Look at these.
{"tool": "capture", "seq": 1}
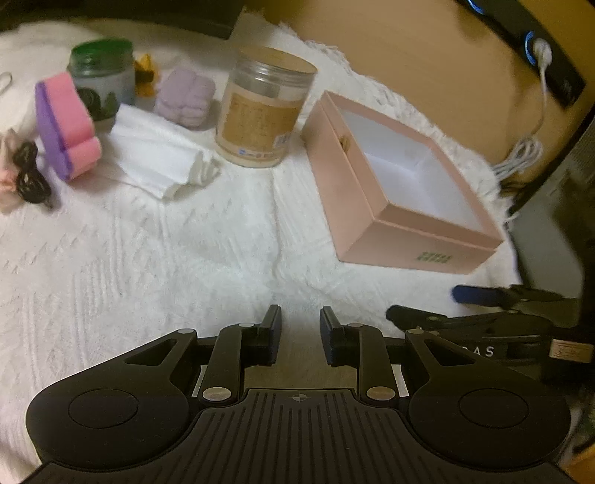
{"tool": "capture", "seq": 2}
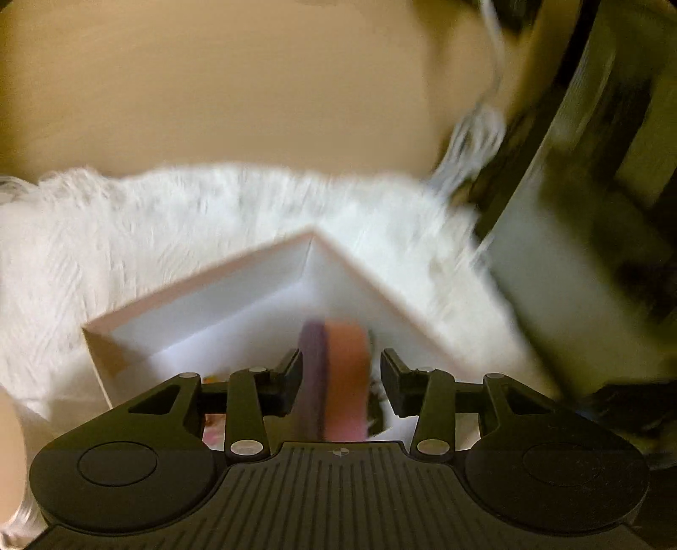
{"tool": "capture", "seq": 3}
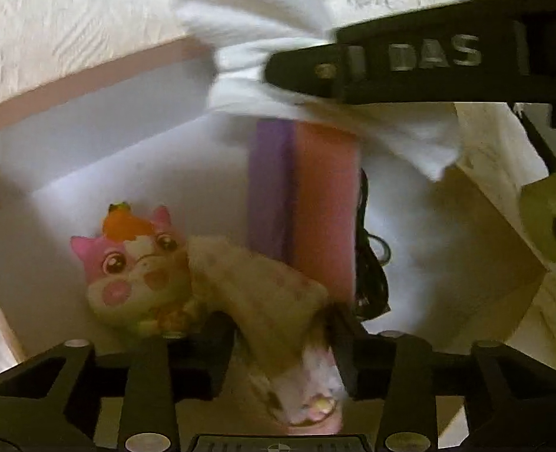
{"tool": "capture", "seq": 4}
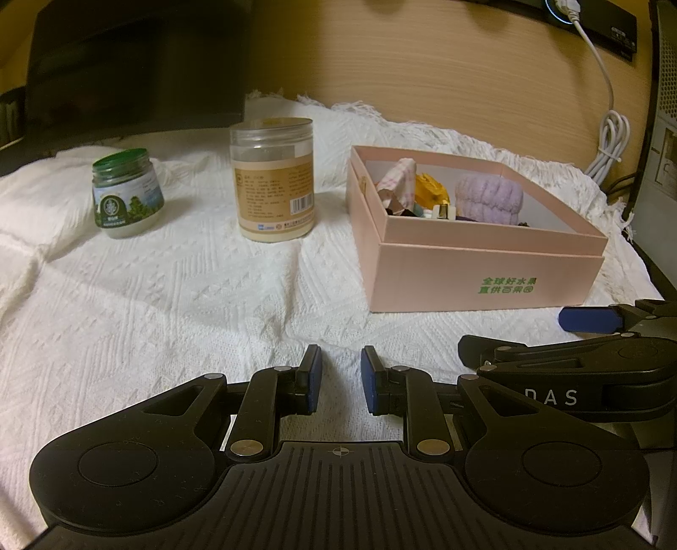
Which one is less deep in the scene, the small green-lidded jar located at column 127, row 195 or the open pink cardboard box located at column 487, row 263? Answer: It looks like the open pink cardboard box is nearer.
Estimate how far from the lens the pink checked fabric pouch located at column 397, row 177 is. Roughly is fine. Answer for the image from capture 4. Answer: I'd estimate 0.26 m.
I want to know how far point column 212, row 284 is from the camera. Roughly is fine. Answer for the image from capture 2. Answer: It's about 0.20 m away.
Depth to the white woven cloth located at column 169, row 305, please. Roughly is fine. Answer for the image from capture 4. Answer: It's 0.20 m away.
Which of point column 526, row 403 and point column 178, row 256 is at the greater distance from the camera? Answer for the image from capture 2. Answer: The more distant is point column 178, row 256.
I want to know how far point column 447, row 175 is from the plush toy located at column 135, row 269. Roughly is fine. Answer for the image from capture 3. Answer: The distance is about 0.15 m.
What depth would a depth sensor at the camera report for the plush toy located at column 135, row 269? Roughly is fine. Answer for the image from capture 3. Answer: Maybe 0.16 m.
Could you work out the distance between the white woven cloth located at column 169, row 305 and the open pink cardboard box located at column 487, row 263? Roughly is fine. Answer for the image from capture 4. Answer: About 0.21 m, straight-line.
